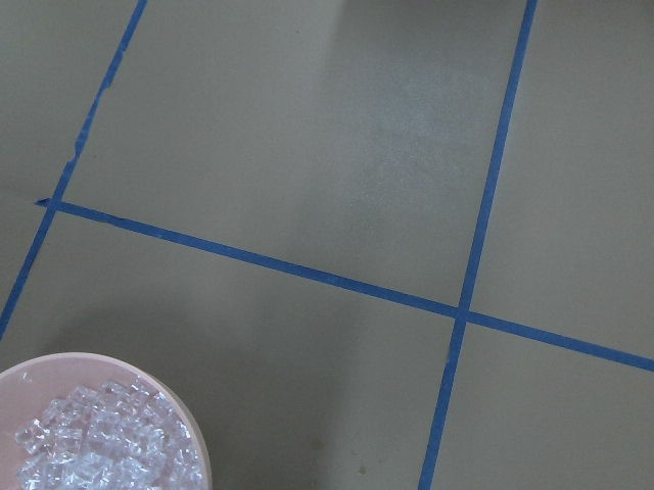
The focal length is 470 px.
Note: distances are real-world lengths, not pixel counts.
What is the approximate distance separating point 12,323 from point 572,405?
0.506 meters

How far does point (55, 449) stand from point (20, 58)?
40.0cm

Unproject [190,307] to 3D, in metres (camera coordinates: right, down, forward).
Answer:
(-0.126, 0.059, 0.433)

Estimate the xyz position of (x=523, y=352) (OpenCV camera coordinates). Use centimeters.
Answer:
(17.2, 9.6, 41.5)

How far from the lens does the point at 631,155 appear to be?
456mm

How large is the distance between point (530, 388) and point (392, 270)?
0.156 metres

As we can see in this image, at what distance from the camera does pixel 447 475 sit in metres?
0.394

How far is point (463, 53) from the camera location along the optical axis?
0.487 metres

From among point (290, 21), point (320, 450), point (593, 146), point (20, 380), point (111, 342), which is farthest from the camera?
point (290, 21)

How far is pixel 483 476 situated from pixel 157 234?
1.182ft

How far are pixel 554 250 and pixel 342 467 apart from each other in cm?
27.0

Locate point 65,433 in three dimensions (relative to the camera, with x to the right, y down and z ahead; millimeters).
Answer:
(-209, 152, 376)

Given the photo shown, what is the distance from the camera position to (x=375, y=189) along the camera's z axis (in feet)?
1.493

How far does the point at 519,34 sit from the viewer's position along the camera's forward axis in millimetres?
491

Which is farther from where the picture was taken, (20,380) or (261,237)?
(261,237)

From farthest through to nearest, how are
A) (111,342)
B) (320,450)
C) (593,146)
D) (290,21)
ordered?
1. (290,21)
2. (593,146)
3. (111,342)
4. (320,450)

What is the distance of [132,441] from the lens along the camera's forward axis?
0.372 metres

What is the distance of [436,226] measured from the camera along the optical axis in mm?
445

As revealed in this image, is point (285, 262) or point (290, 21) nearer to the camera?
point (285, 262)

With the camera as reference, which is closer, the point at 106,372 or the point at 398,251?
the point at 106,372

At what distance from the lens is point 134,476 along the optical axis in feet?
1.192

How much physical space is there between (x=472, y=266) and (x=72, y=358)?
336 mm

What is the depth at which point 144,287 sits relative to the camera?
43.9 cm
